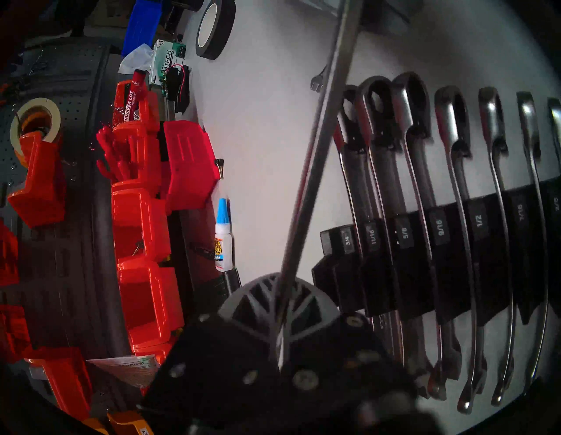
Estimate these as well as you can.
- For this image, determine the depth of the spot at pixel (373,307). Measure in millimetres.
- About 118 millimetres.
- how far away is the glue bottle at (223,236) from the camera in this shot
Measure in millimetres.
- About 307 millimetres.
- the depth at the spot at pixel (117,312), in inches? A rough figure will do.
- About 15 inches.
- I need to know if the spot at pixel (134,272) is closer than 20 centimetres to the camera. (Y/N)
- N.
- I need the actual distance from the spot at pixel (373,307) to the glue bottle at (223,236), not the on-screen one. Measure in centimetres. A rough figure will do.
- About 23 centimetres.
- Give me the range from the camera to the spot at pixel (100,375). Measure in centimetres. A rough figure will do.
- About 29 centimetres.
